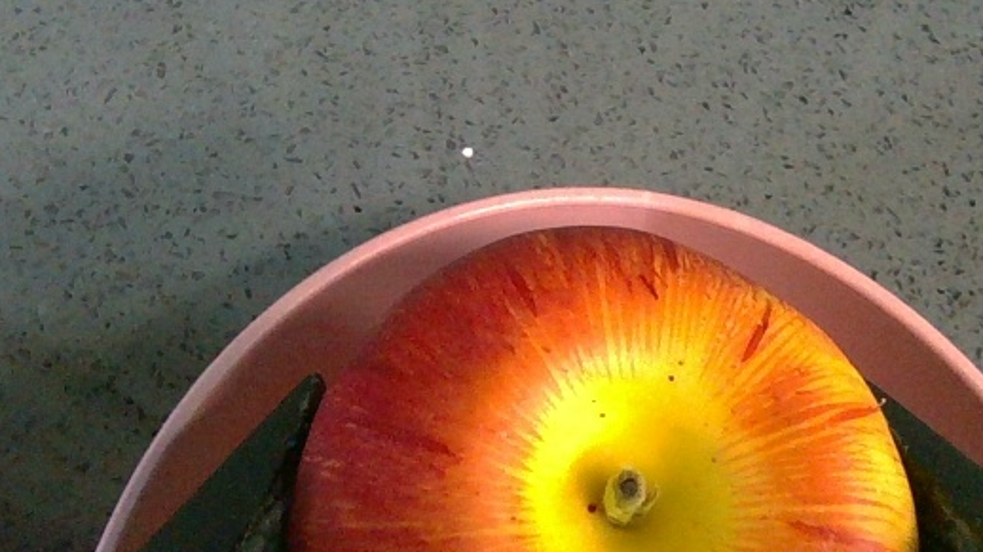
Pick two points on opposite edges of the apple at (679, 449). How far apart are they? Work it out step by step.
True size: about 5.9 cm
Edges: (306, 449), (894, 449)
Apparent size = 894 - 306 = 588 px
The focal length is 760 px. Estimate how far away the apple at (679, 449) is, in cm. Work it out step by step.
Depth = focal length * true size / apparent size = 760 * 5.9 / 588 = 7.6 cm
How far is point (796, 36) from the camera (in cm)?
21.0
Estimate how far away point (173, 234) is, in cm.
17.6
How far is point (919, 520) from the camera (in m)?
0.075
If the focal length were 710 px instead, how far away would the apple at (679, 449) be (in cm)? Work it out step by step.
Depth = focal length * true size / apparent size = 710 * 5.9 / 588 = 7.1 cm
